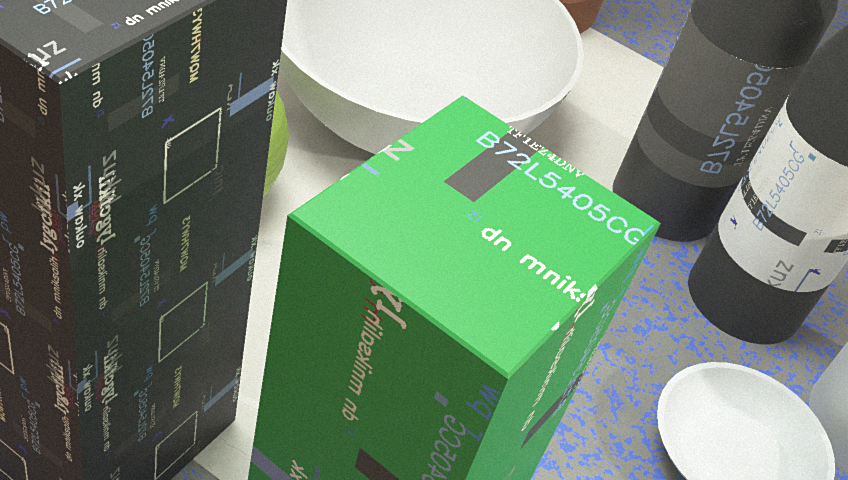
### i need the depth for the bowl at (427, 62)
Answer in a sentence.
It's roughly 61.6 centimetres from the lens.

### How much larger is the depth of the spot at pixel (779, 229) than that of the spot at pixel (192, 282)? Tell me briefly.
Roughly 14.2 centimetres.

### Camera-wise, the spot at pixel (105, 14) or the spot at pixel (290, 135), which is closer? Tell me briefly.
Should be the spot at pixel (105, 14).

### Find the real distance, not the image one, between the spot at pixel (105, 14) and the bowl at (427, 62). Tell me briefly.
Close to 37.9 centimetres.

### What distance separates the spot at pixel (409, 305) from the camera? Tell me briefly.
About 24.4 centimetres.

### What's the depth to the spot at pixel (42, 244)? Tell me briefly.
About 27.4 centimetres.

